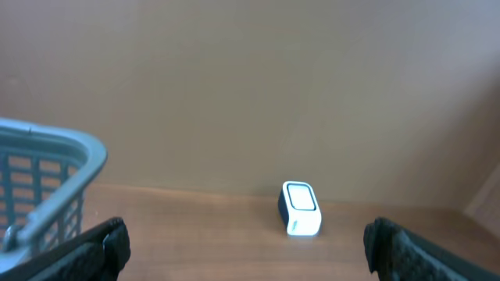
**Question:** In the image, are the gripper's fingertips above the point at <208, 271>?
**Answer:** Yes.

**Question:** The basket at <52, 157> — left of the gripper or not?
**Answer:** yes

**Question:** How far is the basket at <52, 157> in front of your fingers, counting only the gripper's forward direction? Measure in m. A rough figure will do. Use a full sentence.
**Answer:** The gripper's remaining advance to be level with the basket at <52, 157> is 0.19 meters.

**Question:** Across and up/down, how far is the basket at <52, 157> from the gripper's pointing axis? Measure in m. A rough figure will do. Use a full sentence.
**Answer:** To center the basket at <52, 157> on the tool axis, the gripper moves 0.24 meters to the left and 0.08 meters down.

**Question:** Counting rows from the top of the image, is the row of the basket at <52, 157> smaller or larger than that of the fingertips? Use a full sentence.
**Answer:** The row number is smaller for the basket at <52, 157>.

